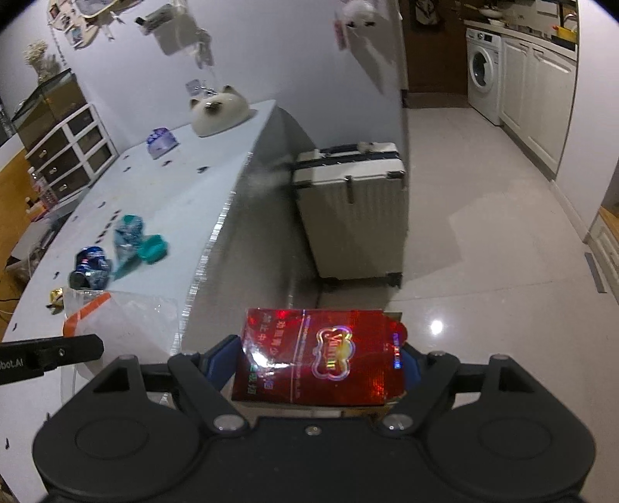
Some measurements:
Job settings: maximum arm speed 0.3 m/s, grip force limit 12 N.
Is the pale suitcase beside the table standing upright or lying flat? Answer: The suitcase is standing upright.
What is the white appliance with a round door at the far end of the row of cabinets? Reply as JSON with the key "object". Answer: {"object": "washing machine"}
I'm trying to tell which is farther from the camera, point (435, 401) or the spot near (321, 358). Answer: the spot near (321, 358)
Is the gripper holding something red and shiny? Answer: Yes, there is a shiny red packet between the gripper's jaws.
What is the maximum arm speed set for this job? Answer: The maximum arm speed is 0.3 m/s.
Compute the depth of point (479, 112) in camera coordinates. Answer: 2084 mm
